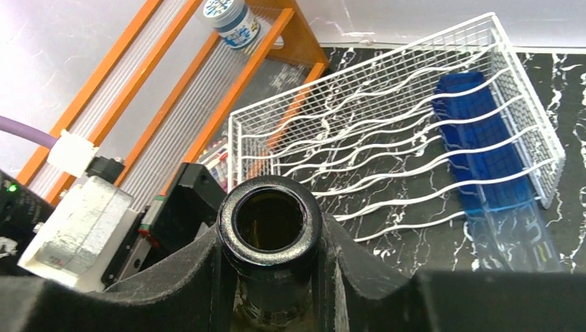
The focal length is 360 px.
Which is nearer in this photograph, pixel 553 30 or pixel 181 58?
pixel 553 30

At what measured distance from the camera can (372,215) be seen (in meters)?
0.536

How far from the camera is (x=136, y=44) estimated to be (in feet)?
1.632

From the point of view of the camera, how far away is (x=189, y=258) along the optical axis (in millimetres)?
93

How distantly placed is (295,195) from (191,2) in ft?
1.382

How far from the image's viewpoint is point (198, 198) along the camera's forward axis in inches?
10.03

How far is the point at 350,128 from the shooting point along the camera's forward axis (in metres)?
0.605

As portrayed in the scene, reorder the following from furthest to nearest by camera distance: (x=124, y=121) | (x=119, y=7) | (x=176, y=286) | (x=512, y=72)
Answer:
(x=124, y=121) > (x=119, y=7) > (x=512, y=72) > (x=176, y=286)

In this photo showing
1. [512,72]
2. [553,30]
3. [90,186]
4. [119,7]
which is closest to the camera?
[90,186]

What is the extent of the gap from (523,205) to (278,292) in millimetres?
434

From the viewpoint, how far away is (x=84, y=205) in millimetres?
175

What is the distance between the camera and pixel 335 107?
64.3 cm

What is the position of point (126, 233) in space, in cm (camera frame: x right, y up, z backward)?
(-9.7, -4.0, -21.0)

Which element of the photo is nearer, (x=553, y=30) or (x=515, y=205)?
(x=515, y=205)

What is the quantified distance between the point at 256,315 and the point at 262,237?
2.8 centimetres

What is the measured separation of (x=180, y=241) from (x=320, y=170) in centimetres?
38.3

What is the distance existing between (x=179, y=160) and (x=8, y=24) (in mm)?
374

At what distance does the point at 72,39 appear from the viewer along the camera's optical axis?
68.2cm

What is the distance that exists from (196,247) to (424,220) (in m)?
0.453

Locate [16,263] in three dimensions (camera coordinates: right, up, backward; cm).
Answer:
(-17.1, -6.0, -22.1)

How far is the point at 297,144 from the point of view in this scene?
640 millimetres

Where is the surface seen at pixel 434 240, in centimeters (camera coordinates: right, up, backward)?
(19.1, -10.1, -48.2)

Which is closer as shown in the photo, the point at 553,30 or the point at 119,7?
the point at 553,30
